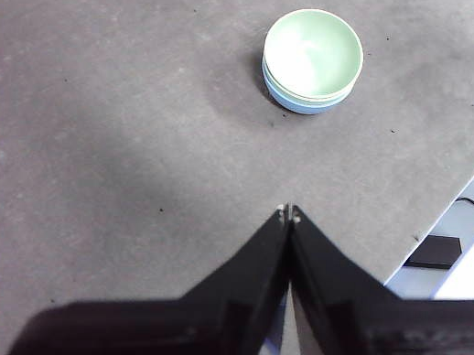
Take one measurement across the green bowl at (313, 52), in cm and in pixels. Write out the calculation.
Physical span ≈ 14.6 cm
Edges: (263, 54), (361, 54)
Apparent span = 361 - 263 = 98 px
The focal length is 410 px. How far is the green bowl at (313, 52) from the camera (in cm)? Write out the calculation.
Distance from the camera = focal length * physical span / apparent span = 410 * 14.6 / 98 = 61.1 cm
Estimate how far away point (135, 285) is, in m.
0.48
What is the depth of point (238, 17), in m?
0.71
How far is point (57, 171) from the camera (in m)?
0.53
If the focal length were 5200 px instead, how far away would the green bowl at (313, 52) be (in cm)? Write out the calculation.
Distance from the camera = focal length * physical span / apparent span = 5200 * 14.6 / 98 = 774.7 cm
